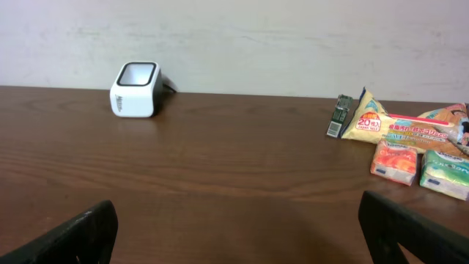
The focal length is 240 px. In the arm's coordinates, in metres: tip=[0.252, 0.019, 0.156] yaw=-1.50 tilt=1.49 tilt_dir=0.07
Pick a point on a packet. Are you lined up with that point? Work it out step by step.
Packet: pixel (445, 168)
Where the gripper would land, going straight down: below the image
Gap right in the image ≈ 0.300 m
Gap up in the image ≈ 0.199 m
Image right, in the arm's axes = (cos(yaw), sin(yaw)) = (cos(-1.50), sin(-1.50)) = (0.071, -0.997)
Image up, in the arm's axes = (-sin(yaw), cos(yaw)) = (0.997, 0.071)
Move = gap right × image right + gap up × image up = 0.300 × (0.071, -0.997) + 0.199 × (0.997, 0.071) = (0.220, -0.285) m
Goal = tip + move = (0.252, 0.019) + (0.220, -0.285) = (0.472, -0.266) m
Distance to move = √(0.220² + (-0.285)²) = 0.360 m
Lined up (within 0.02 m)? 0.360 ≥ 0.02, so no
